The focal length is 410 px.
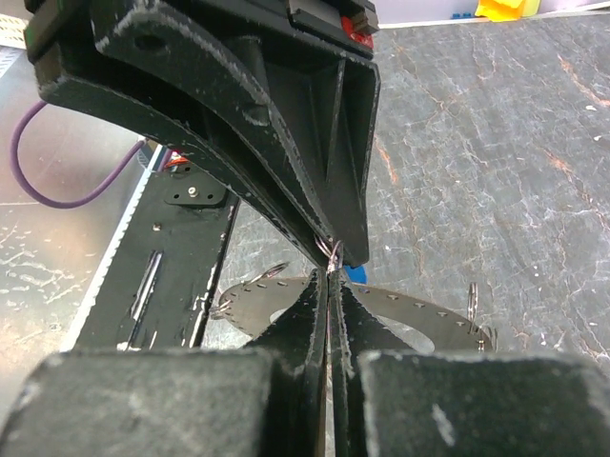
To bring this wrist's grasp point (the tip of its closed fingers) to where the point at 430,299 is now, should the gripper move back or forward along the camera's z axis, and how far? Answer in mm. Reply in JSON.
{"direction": "forward", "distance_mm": 201}

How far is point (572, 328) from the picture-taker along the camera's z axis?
1.026ft

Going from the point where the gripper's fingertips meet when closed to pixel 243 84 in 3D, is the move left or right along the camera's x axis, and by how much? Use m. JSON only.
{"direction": "left", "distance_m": 0.025}

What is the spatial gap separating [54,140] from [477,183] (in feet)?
1.784

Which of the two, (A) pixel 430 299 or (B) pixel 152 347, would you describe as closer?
(A) pixel 430 299

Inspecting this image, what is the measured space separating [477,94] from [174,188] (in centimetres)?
37.0

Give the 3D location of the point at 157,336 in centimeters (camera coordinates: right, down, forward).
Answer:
(-13.2, 9.8, 38.2)

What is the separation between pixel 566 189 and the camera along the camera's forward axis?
383 mm

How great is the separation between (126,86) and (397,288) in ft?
0.959

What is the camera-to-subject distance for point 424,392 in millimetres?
31

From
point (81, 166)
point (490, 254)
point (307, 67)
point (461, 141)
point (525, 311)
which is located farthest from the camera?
point (81, 166)

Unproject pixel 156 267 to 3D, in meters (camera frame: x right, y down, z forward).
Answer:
(-0.147, 0.039, 0.422)

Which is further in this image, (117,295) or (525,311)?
(117,295)

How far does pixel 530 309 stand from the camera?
0.328 meters

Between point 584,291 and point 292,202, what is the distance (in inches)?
11.89

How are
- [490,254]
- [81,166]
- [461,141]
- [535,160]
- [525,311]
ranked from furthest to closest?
[81,166] > [461,141] > [535,160] > [490,254] > [525,311]

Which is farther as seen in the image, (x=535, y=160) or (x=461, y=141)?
(x=461, y=141)

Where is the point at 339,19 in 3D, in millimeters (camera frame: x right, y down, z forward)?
(12, -71, 140)

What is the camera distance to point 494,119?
0.453 meters

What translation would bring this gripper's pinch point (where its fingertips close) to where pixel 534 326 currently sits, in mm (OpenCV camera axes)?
(177, 62, 171)

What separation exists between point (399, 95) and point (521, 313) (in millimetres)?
300

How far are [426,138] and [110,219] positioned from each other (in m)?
0.366

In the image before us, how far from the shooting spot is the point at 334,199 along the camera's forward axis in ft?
0.510

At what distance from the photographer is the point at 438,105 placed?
0.481 m

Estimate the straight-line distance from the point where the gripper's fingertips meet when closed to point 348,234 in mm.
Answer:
20

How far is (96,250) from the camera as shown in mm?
452

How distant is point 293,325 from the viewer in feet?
0.305
